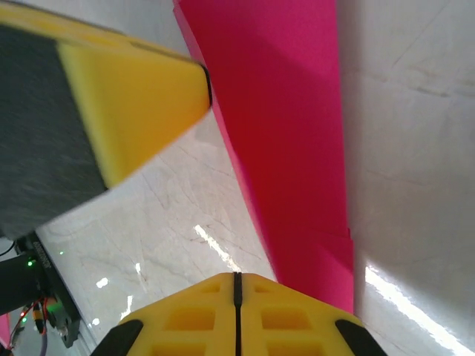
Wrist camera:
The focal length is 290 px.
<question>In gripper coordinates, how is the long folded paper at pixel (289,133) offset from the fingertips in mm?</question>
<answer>Right: 19 millimeters, up: 40 millimeters, forward: 37 millimeters.</answer>
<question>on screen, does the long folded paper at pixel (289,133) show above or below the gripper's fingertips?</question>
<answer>Above.</answer>
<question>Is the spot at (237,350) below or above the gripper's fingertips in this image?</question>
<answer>Below.</answer>
